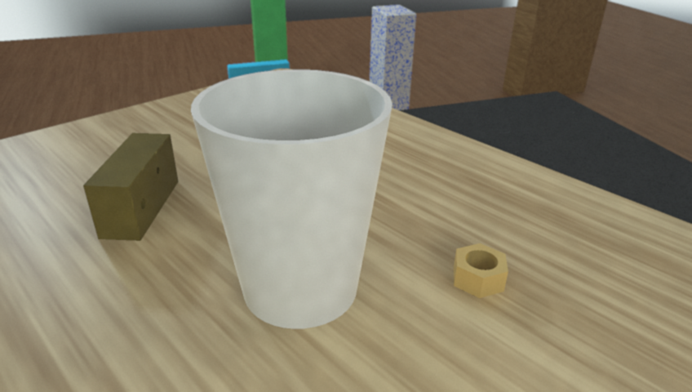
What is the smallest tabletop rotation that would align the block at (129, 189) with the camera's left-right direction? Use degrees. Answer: 87
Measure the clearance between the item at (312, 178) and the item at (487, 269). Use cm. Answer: 5
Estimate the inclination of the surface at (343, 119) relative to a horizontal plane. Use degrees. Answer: 83
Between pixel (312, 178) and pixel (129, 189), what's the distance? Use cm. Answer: 14
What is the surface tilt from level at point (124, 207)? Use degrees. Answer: 90
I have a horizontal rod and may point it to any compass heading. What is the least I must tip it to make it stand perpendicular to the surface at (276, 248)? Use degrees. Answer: 7
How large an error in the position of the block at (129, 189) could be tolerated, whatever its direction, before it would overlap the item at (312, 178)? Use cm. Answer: 7
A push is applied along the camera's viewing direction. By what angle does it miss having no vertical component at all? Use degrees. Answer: 31
